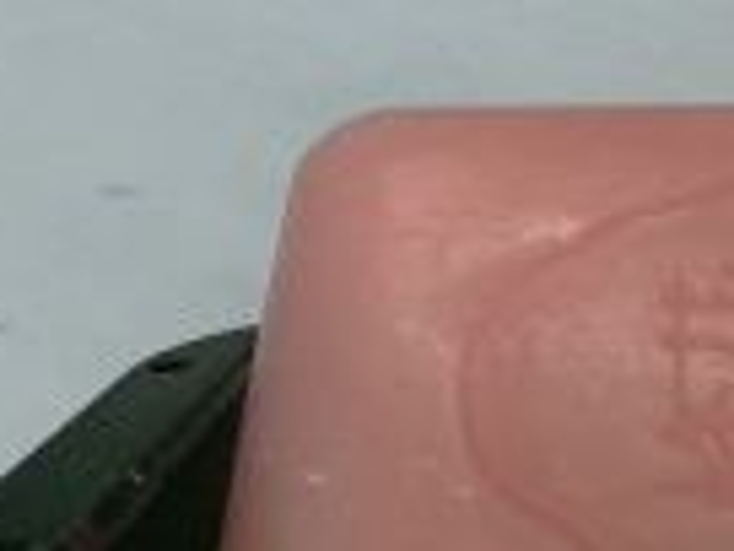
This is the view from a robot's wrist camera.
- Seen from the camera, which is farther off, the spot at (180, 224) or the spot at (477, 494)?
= spot at (180, 224)
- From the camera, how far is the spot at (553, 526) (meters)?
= 0.071
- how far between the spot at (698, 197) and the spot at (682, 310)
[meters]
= 0.009
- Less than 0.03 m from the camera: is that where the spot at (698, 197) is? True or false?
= False.
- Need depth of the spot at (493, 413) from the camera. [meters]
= 0.075
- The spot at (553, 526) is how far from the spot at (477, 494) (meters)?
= 0.005
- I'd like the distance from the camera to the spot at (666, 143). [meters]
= 0.082
